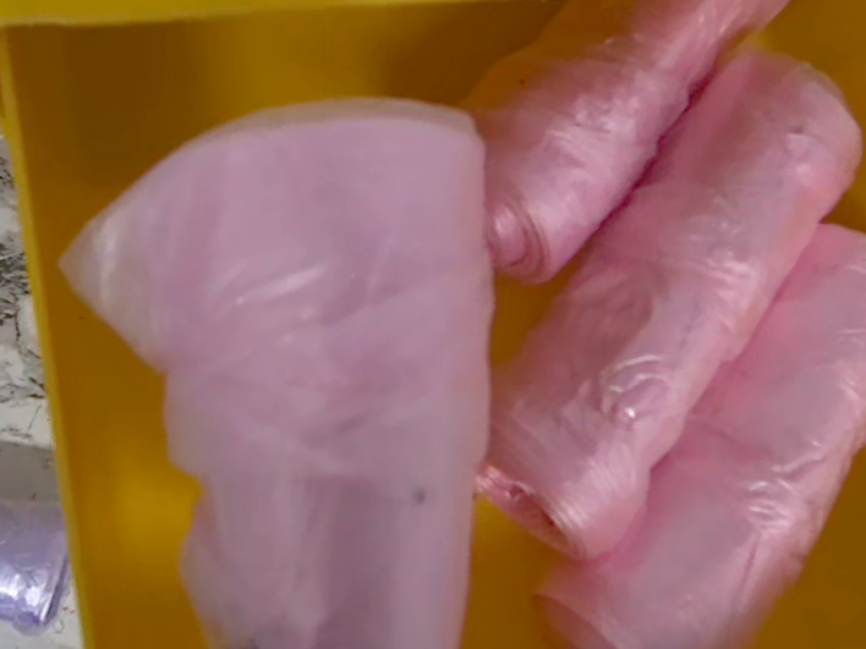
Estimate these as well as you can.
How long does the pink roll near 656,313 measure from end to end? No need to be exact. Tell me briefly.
Maybe 0.11 m.
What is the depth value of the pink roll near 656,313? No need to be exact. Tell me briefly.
About 0.16 m from the camera.
